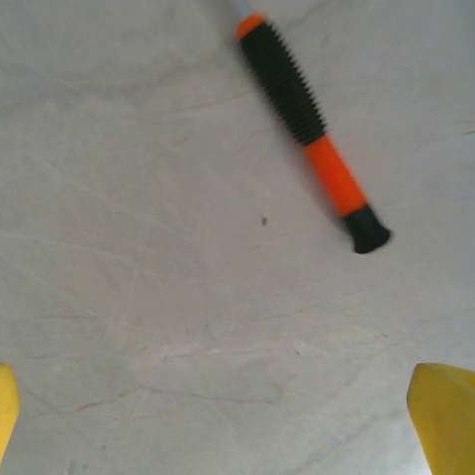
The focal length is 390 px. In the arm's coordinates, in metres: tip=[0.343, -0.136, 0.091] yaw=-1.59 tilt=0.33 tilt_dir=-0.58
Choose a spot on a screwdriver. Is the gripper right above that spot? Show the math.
Screwdriver: at (276, 69)
Where the gripper would land: (183, 298)
Error right in the picture ≈ 0.031 m
Error up in the picture ≈ 0.084 m
Picture right, in the arm's axes = (cos(yaw), sin(yaw)) = (cos(-1.59), sin(-1.59)) = (-0.019, -1.000)
Picture up, in the arm's axes = (-sin(yaw), cos(yaw)) = (1.000, -0.019)
Move = error right * picture right + error up * picture up = 0.031 * (-0.019, -1.000) + 0.084 * (1.000, -0.019) = (0.083, -0.033) m
Target = tip + move = (0.343, -0.136) + (0.083, -0.033) = (0.426, -0.169) m
Length of the move = sqrt(0.083^2 + (-0.033)^2) = 0.089 m
Lined up (within 0.02 m)? 0.089 >= 0.02, so no
